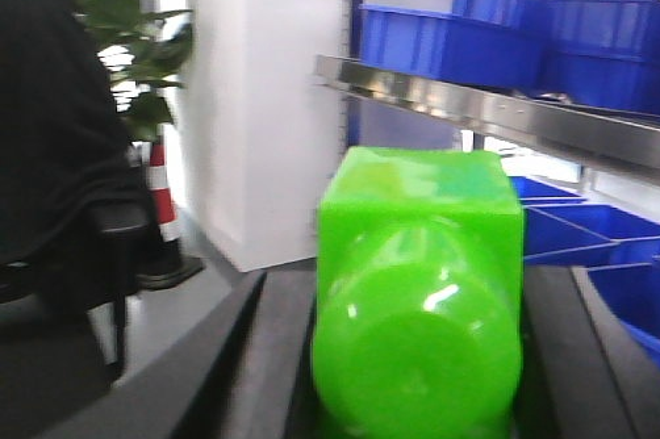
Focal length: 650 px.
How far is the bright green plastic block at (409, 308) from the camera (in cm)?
8.6
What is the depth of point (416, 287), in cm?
8.1
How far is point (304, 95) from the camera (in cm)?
235.0
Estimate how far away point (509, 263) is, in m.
0.091
